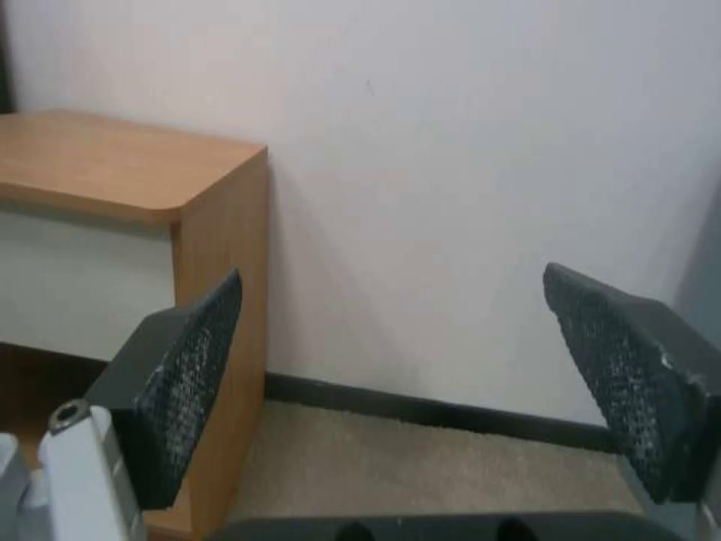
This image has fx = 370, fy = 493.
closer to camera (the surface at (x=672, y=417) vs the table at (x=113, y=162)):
surface at (x=672, y=417)
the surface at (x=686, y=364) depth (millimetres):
73
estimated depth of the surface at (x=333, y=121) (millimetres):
657
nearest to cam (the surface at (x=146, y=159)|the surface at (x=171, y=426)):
surface at (x=171, y=426)
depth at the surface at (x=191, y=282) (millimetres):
431
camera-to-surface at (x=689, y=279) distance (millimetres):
716
